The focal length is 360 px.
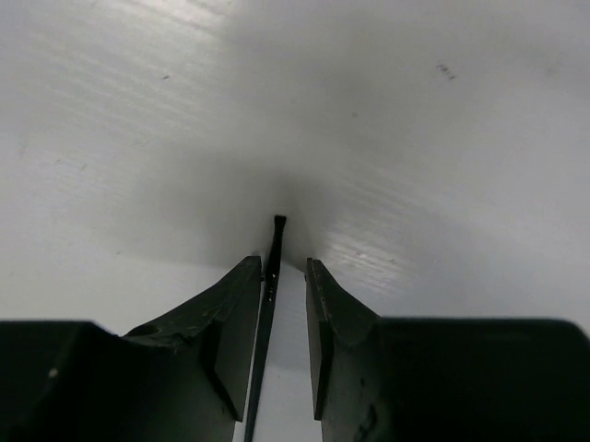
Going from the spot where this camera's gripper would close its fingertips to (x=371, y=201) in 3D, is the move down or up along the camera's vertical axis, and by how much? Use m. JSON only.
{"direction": "up", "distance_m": 0.025}

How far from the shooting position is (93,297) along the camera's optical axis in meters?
0.14

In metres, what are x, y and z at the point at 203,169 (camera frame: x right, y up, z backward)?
(-0.031, 0.018, -0.121)

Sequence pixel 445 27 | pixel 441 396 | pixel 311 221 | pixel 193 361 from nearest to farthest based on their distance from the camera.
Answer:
pixel 441 396 → pixel 193 361 → pixel 445 27 → pixel 311 221

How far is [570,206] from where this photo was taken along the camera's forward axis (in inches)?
5.26

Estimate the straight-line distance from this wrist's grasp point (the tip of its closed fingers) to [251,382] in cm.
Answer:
6.2

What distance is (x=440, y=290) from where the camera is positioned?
0.15 m

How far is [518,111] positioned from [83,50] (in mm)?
135

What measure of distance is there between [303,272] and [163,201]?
0.190 ft

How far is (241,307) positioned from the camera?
0.11 m

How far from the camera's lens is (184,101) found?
0.11 m

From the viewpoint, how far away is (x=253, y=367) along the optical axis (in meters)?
0.16

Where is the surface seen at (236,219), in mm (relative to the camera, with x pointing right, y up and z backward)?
(-21, 2, -130)

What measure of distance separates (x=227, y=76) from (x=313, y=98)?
1.06 inches

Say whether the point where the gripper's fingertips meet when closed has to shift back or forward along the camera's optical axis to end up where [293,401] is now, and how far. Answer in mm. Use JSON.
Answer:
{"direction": "forward", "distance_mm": 27}

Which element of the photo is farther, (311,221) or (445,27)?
(311,221)

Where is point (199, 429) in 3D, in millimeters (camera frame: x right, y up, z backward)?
(-20, -42, -73)

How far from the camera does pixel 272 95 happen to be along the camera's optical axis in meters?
0.11

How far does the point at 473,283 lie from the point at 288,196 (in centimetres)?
8.5

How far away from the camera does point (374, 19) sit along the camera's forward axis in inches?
4.06

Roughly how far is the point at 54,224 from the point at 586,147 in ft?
0.62

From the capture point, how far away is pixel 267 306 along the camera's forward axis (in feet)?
0.48

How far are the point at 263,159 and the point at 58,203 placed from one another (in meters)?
0.07

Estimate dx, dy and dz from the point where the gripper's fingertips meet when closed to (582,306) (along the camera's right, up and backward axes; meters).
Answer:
(0.131, -0.019, -0.006)

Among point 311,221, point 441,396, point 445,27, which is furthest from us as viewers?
point 311,221

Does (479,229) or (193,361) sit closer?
(193,361)
